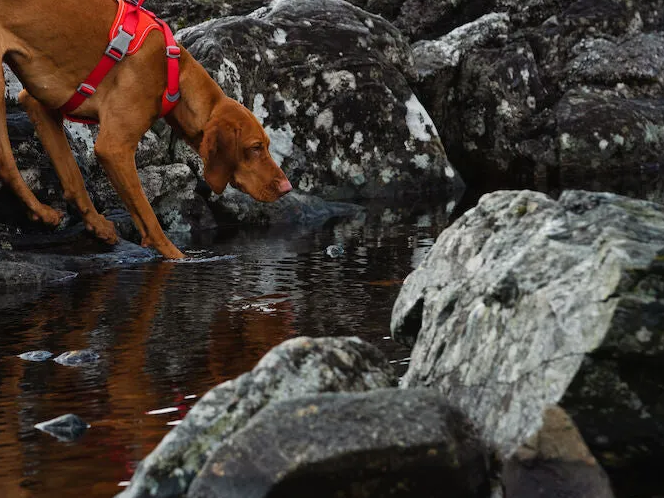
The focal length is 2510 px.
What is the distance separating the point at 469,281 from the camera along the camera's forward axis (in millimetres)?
10495

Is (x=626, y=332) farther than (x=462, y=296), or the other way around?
(x=462, y=296)

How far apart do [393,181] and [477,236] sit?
18587 mm

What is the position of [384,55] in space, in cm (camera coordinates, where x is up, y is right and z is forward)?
(236, 64, 3071)

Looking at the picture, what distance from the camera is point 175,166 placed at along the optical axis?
25868 millimetres

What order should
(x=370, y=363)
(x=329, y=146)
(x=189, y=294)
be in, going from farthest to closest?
(x=329, y=146), (x=189, y=294), (x=370, y=363)

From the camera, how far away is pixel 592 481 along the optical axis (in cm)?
833

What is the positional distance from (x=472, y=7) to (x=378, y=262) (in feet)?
57.7

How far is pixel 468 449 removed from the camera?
28.0ft

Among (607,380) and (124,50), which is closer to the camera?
(607,380)

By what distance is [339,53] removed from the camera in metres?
29.6

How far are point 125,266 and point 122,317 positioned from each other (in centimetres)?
478

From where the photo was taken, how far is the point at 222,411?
907 centimetres

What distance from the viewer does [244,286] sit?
18102 mm

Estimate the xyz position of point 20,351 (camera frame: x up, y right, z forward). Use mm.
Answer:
(-576, -1749, 14084)

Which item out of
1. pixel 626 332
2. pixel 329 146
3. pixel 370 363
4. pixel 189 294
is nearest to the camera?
pixel 626 332

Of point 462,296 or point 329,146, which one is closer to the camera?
point 462,296

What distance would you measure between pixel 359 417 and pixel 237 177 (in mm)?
12323

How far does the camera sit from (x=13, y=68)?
801 inches

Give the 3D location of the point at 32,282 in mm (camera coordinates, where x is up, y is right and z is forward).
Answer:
(-259, -2309, 19342)

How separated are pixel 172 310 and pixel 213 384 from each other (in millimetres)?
4473

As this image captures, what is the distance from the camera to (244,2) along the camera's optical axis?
103ft

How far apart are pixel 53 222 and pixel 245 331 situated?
7.48m
